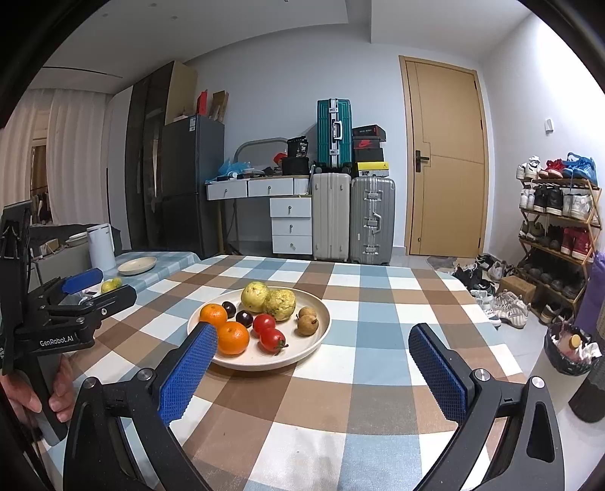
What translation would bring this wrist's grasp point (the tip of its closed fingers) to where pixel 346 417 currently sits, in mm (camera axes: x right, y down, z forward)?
(30, 112, 52)

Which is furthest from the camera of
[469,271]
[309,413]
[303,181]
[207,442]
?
[303,181]

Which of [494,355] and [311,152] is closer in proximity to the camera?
[494,355]

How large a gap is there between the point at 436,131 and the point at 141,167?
3.791 meters

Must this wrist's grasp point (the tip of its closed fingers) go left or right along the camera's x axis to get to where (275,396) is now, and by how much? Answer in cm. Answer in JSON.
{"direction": "left", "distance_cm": 4.0}

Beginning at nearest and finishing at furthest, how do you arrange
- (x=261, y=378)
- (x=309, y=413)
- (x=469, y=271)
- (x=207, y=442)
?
(x=207, y=442)
(x=309, y=413)
(x=261, y=378)
(x=469, y=271)

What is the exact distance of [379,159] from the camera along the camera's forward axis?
2.240 metres

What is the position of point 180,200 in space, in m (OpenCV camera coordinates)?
(-1.413, -0.646, 2.129)

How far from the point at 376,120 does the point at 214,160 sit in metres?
2.005

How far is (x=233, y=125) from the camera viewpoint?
251.4cm

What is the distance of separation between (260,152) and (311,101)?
935mm

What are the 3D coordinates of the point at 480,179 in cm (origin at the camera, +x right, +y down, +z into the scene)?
(225.4, -109.3, 239.4)

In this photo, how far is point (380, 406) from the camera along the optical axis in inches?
7.54

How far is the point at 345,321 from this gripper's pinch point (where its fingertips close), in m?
0.236

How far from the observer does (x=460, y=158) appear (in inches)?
93.63

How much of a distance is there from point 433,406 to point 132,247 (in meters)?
3.572

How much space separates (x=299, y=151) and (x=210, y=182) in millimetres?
943

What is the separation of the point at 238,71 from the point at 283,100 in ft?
2.918

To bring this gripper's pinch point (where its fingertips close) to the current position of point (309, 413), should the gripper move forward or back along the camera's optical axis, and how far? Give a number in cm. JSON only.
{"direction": "forward", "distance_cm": 5.9}

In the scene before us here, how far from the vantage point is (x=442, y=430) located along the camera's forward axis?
14.7cm

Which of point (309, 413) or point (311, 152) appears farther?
point (311, 152)

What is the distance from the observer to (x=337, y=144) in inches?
84.54

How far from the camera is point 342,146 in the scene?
2.164 meters

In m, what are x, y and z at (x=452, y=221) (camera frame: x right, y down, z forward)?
(1.819, -0.520, 2.618)

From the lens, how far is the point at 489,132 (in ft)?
7.024

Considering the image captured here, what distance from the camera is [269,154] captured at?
2.454 m

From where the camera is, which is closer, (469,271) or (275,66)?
(469,271)
